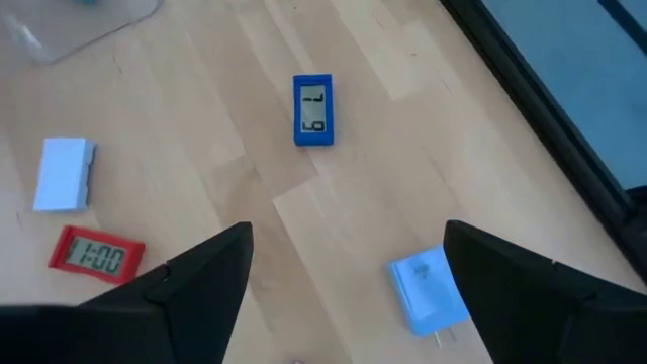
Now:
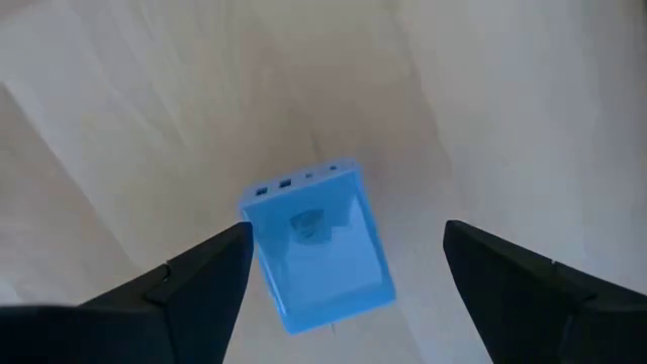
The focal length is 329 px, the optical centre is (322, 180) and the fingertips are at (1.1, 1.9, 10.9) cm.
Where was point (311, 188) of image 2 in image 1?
[423, 255]
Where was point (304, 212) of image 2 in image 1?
[421, 266]
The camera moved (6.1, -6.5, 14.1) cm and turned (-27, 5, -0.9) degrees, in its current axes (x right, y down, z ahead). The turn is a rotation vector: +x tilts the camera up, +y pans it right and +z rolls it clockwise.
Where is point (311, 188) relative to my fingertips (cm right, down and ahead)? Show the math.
Match in image 1: (423, 255)
Lens distortion: small
Without the rotation = (423, 255) rotated by (27, -5, 0.9) degrees = (392, 98)
Disparity in y = 98 - 188 = -90 px
Pixels from centre = 98 - 180 = -82 px
Depth = (focal length * move down - pixels from centre * move ahead) / disparity = (329 * (-6.5) - (-82) * 14.1) / (-90) = (-2138.5 - (-1156.2)) / (-90) = -982.3 / (-90) = 10.9 cm
Right of the camera = (x - centre x) * depth / focal length = (311 - 322) * 10.9 / 329 = -0.4 cm
Down from the camera = (y - centre y) * depth / focal length = (188 - 180) * 10.9 / 329 = 0.3 cm
Offset = (right, down, depth) - fingertips = (-0.4, 0.3, 10.9) - (1.1, 1.9, 10.9) = (-1.5, -1.6, 0.0) cm
Would closing now pinch that exact spot? maybe
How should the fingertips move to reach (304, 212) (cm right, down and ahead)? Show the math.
Match in image 1: (421, 266)
Lens distortion: small
Without the rotation = (421, 266) rotated by (27, -5, 0.9) degrees = (389, 109)
Disparity in y = 109 - 212 = -103 px
Pixels from centre = 109 - 180 = -71 px
Depth = (focal length * move down - pixels from centre * move ahead) / disparity = (329 * (-6.5) - (-71) * 14.1) / (-103) = (-2138.5 - (-1001.1)) / (-103) = -1137.4 / (-103) = 11.0 cm
Right of the camera = (x - centre x) * depth / focal length = (304 - 322) * 11.0 / 329 = -0.6 cm
Down from the camera = (y - centre y) * depth / focal length = (212 - 180) * 11.0 / 329 = 1.1 cm
Offset = (right, down, depth) - fingertips = (-0.6, 1.1, 11.0) - (1.1, 1.9, 10.9) = (-1.7, -0.8, 0.1) cm
Would closing now pinch that exact spot? yes
